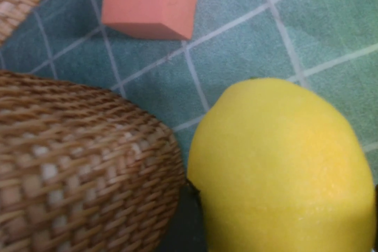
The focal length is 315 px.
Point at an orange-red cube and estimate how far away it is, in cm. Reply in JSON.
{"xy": [150, 16], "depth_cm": 15.6}
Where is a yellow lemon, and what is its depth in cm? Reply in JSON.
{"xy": [280, 164], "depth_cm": 9.5}
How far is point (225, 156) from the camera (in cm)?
10.6
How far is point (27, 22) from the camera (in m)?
0.24
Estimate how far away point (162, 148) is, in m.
0.16
